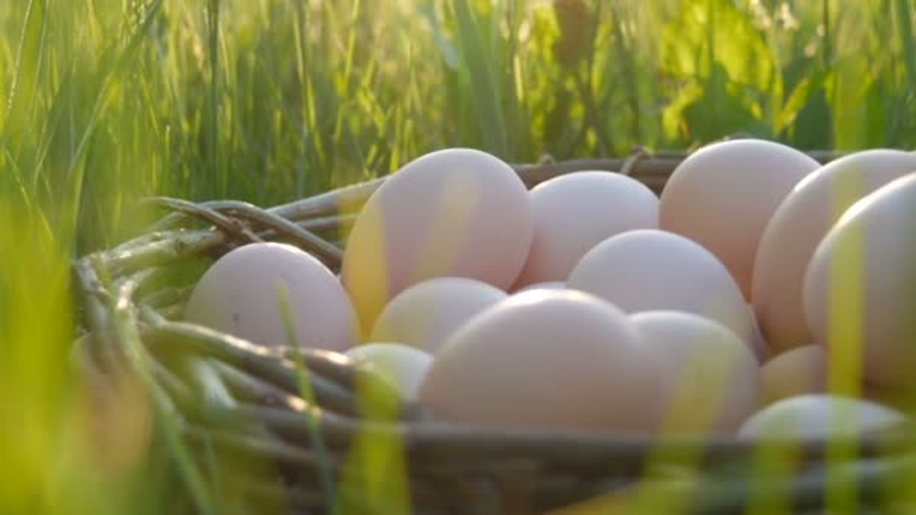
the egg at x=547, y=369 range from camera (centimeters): 50.3
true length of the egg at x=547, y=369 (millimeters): 52
